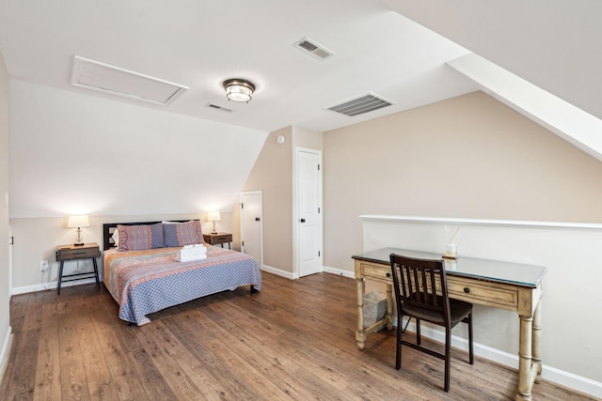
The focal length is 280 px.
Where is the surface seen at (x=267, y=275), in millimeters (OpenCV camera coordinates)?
(-587, 1322, 4914)

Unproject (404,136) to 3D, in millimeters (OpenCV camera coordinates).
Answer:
(1469, -904, 3955)

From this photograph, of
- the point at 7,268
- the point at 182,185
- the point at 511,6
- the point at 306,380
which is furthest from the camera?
the point at 182,185

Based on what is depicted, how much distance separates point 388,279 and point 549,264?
113 cm

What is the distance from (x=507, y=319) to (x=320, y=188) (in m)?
3.33

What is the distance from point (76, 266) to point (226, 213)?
8.82 feet

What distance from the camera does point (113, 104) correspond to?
11.3ft

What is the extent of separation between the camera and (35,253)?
13.5 ft

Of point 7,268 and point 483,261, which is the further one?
point 7,268

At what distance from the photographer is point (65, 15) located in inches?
73.9

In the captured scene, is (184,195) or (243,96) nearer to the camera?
(243,96)

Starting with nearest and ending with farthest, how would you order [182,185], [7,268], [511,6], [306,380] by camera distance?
1. [511,6]
2. [306,380]
3. [7,268]
4. [182,185]

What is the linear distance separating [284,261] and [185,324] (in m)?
2.06

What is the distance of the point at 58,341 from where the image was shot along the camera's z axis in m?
2.64

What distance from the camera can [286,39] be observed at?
7.18ft

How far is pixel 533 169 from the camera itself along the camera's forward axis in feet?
9.46

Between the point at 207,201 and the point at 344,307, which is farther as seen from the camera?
the point at 207,201

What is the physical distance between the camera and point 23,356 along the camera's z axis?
2.37 meters

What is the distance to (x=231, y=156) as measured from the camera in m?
5.07

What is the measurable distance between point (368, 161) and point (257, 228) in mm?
2450

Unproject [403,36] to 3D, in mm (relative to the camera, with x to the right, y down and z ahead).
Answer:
(802, -1282, 2180)

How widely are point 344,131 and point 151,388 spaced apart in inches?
163

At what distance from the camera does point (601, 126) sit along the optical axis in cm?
221
